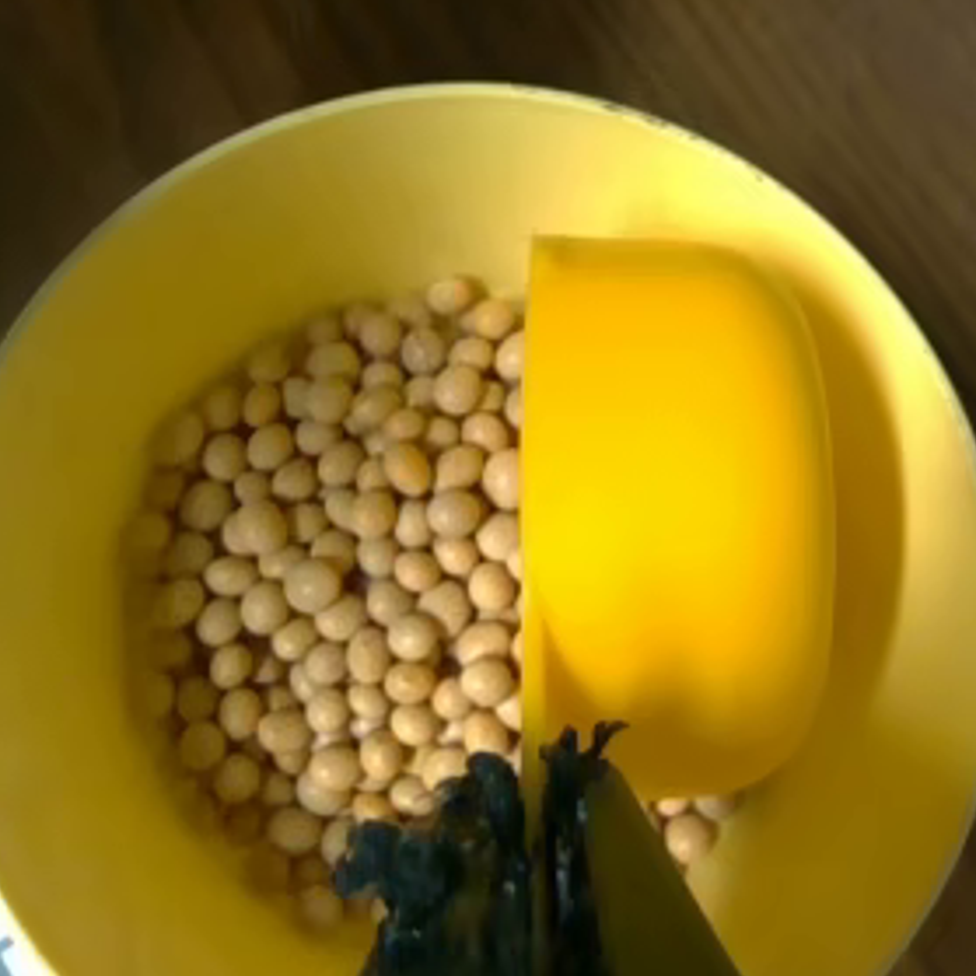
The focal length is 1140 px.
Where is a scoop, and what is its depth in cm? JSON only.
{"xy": [676, 519], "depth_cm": 11.5}
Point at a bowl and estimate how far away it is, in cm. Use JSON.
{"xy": [390, 187], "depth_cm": 14.4}
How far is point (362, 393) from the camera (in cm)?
15.9
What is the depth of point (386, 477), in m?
0.157
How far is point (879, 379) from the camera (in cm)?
13.0
